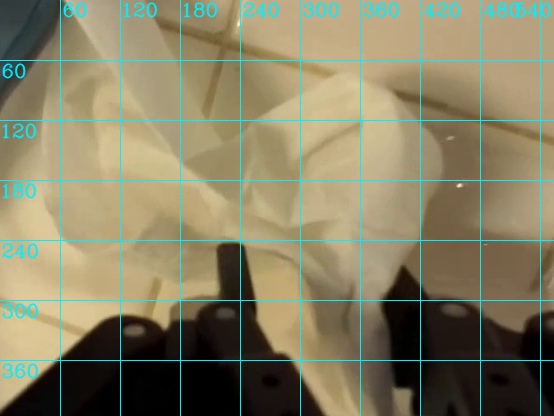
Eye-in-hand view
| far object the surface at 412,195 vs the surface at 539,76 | the surface at 539,76 |
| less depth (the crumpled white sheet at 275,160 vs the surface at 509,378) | the surface at 509,378 |
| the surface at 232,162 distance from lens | 0.17 metres |
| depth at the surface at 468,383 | 0.10 metres |
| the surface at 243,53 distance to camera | 0.19 metres |
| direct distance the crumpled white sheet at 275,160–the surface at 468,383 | 0.08 metres |
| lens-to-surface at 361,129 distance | 0.16 metres |
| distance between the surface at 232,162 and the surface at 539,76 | 0.09 metres |
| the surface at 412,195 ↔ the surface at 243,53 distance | 0.07 metres |
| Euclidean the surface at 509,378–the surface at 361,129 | 0.08 metres |
